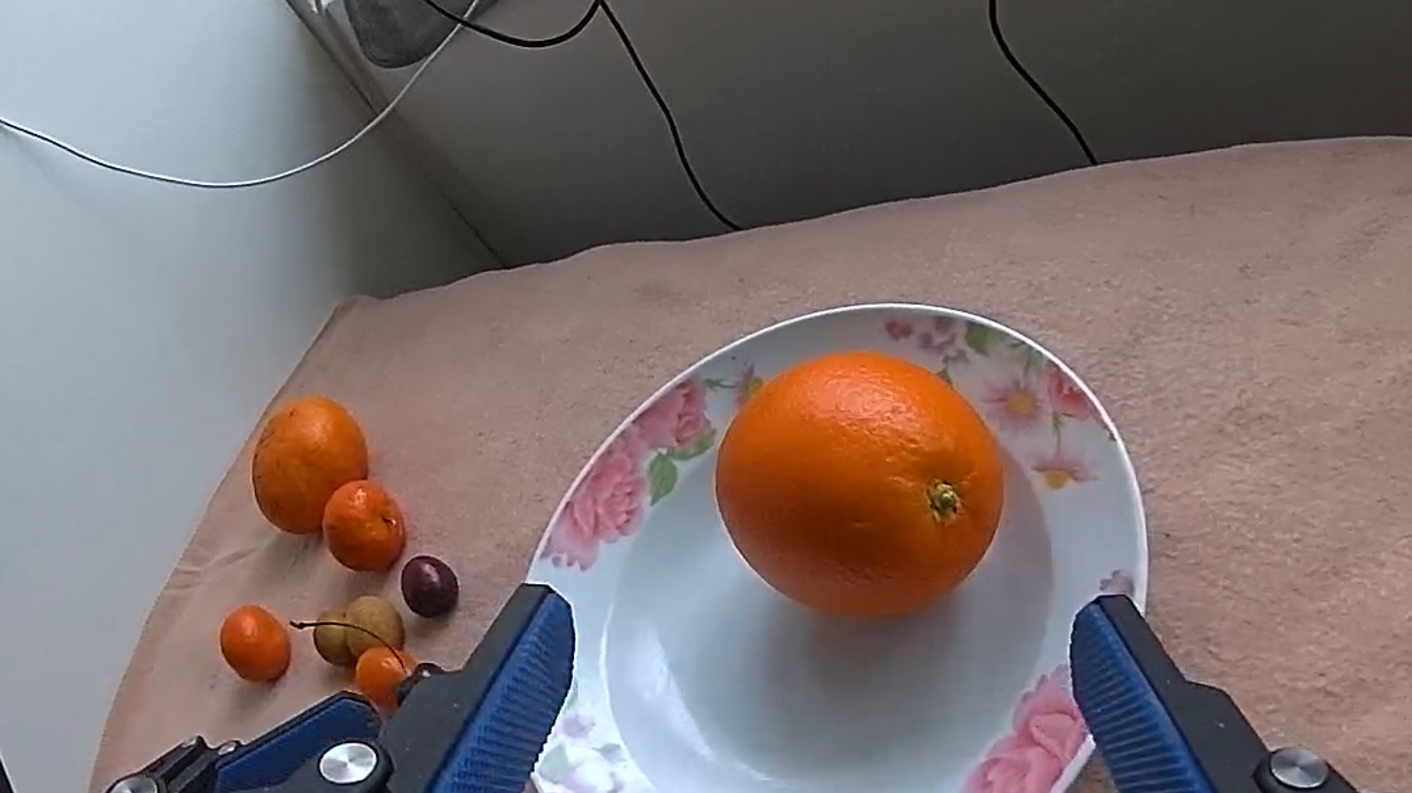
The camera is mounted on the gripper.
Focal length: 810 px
Operator: How broad is the fruit seen at (857, 470), in inches? Reply in plain English.
Robot: Something like 2.5 inches.
Operator: Based on this photo, what's the distance between the flowered bowl seen at (754, 762) and the fruit seen at (857, 470), in inches? Reply in plain English.
Robot: The distance is about 3.6 inches.
Operator: Looking at this photo, is the fruit seen at (857, 470) or the flowered bowl seen at (754, 762) farther from where the picture was taken? Reply in plain English.
Robot: Farther: the flowered bowl
